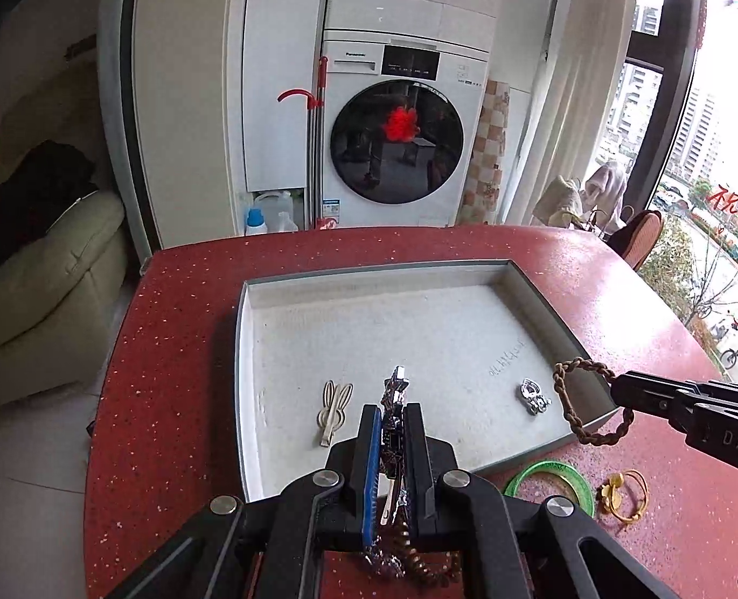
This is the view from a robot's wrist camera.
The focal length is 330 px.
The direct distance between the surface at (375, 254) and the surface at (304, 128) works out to 88cm.
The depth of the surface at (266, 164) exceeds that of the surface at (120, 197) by 35cm.
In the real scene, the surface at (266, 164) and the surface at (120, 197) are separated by 54cm, point to point.
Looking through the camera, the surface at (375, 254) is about 41cm away.
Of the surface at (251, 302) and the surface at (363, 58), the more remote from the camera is the surface at (363, 58).
